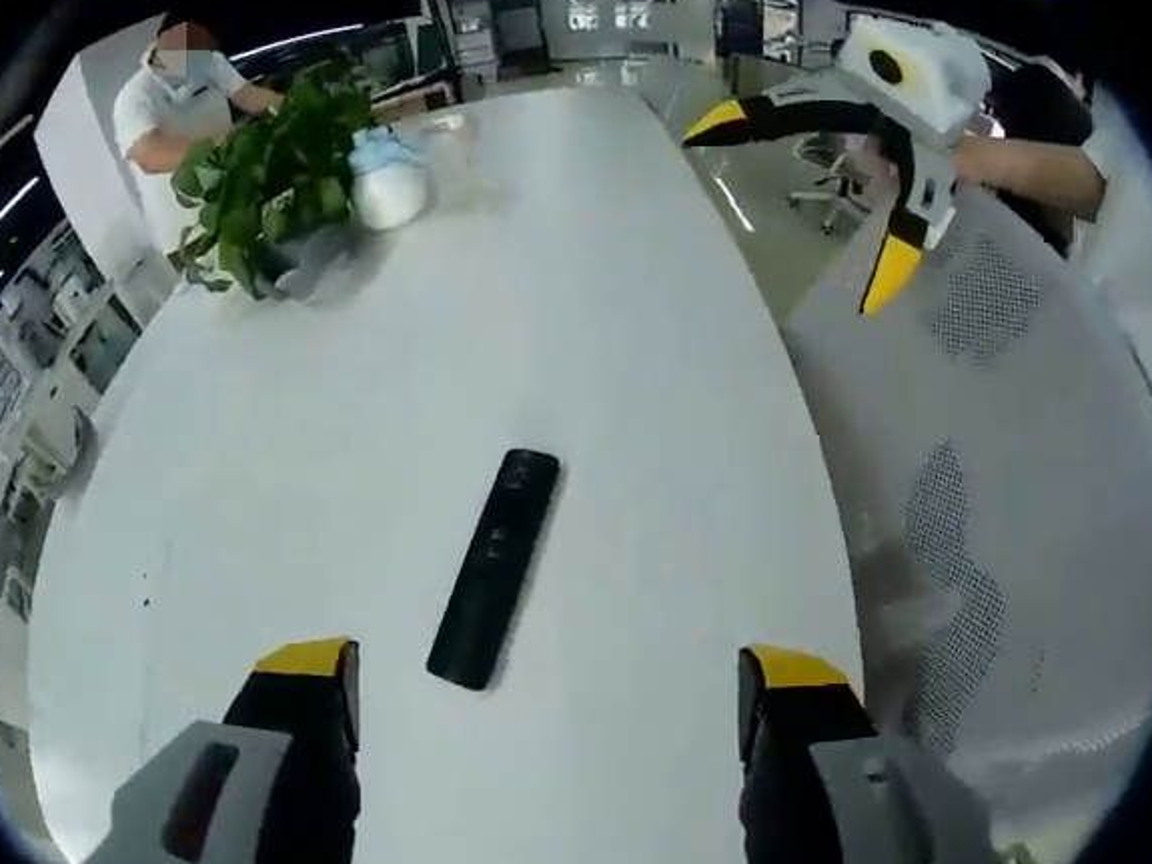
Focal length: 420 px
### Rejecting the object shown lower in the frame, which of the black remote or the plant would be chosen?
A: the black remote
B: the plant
B

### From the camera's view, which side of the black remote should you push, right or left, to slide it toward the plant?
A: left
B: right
B

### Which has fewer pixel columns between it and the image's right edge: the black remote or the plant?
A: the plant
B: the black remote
B

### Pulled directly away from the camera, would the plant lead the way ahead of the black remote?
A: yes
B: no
A

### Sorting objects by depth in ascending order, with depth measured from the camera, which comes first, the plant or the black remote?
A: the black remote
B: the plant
A

